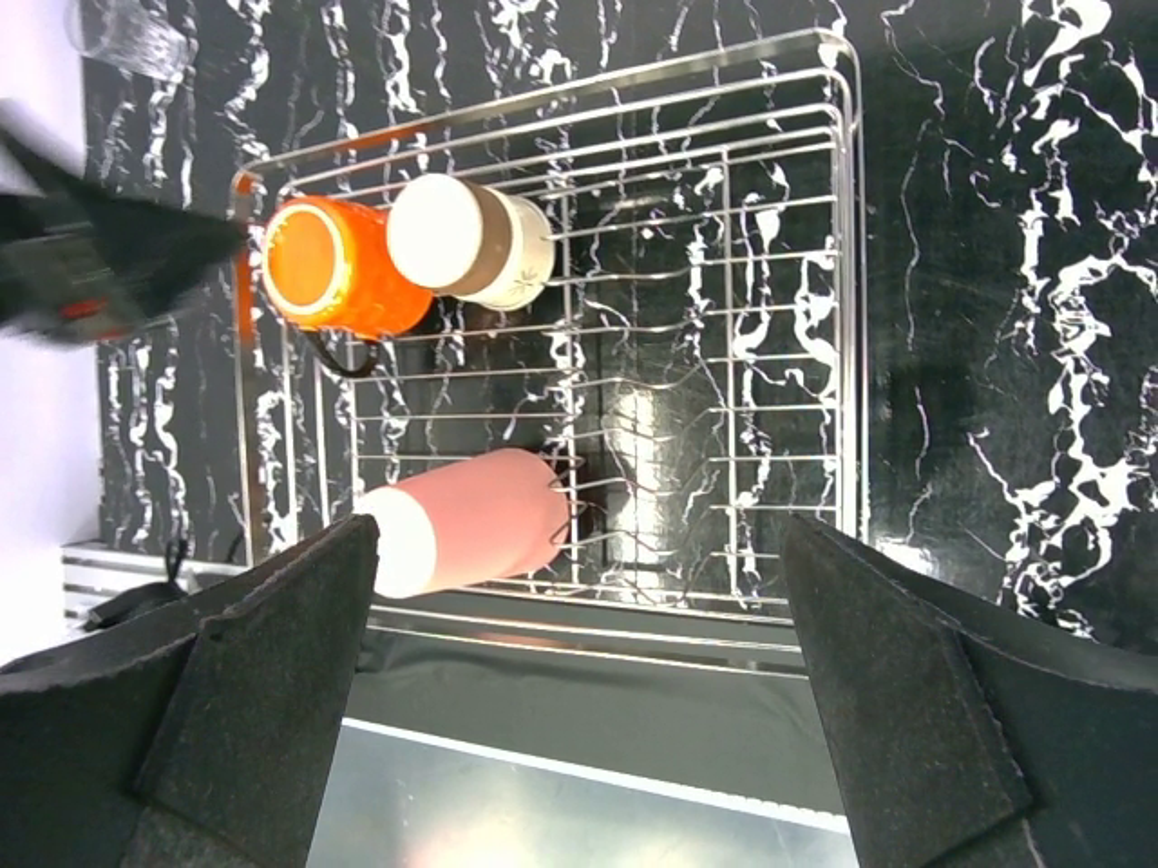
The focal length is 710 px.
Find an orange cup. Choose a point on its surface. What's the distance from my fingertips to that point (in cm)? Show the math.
Where the fingertips would meet: at (577, 534), depth ≈ 14.9 cm
Orange cup: at (332, 275), depth ≈ 44.4 cm
Forward = object depth − fingertip depth = 44.4 − 14.9 = 29.5 cm
Right of the fingertips ≈ -15.8 cm
Down from the fingertips ≈ -12.4 cm
Total distance = √(forward² + right² + down²) = √(29.5² + (-15.8)² + (-12.4)²) = 35.7 cm
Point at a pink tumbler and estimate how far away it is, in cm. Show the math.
Position in the image: (476, 519)
Edges: (451, 466), (480, 581)
Apparent size = √((480 − 451)² + (581 − 466)²) = 119 px
Real size ≈ 7.0 cm
Distance from the camera = focal length × real size / apparent size = 710 × 7.0 / 119 = 41.8 cm
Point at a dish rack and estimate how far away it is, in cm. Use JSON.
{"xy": [681, 369], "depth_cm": 47.3}
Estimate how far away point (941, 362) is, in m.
0.409
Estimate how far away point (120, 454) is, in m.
0.714
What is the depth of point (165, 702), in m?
0.075
